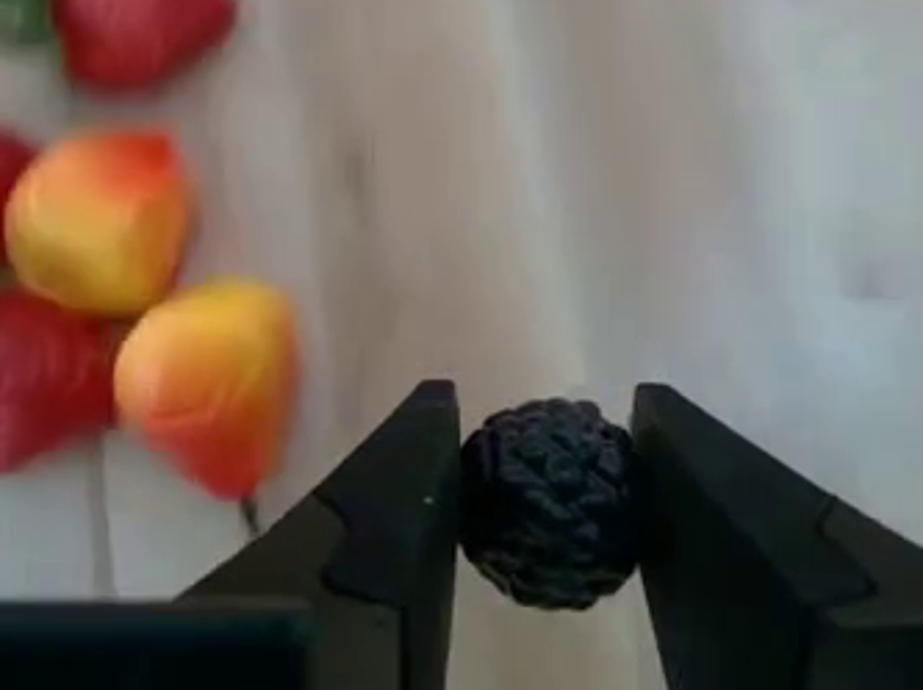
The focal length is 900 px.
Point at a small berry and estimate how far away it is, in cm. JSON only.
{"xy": [544, 505], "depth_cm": 9.5}
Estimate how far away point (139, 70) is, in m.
0.158
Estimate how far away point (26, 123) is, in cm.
17.6
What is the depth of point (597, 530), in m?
0.094
